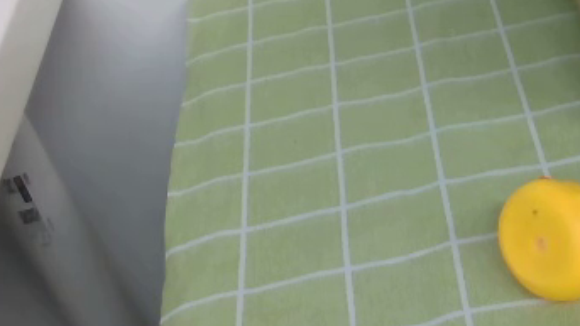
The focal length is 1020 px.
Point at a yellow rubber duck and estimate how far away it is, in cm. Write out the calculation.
Position in the image: (555, 233)
Opposite edges: (545, 177), (562, 300)
Apparent size = sqrt((562 - 545)**2 + (300 - 177)**2) = 124 px
True size ~ 5.3 cm
Depth = focal length * true size / apparent size = 1020 * 5.3 / 124 = 43.6 cm
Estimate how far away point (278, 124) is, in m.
0.56
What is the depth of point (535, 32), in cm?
58.5
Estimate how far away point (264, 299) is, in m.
0.46
